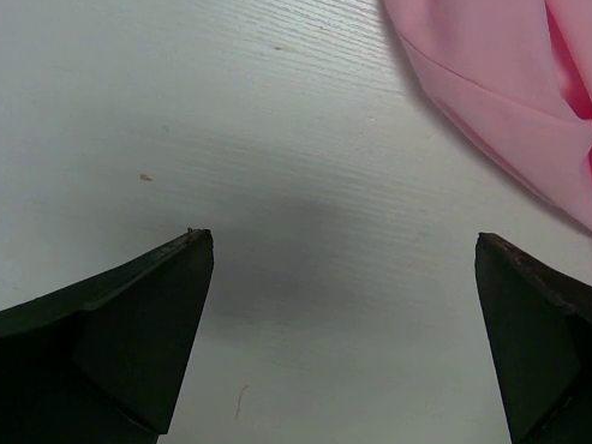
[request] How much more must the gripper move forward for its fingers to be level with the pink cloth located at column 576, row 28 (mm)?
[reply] Estimated 138 millimeters.
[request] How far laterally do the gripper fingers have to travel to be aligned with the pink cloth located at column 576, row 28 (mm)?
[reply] Approximately 118 millimeters right.
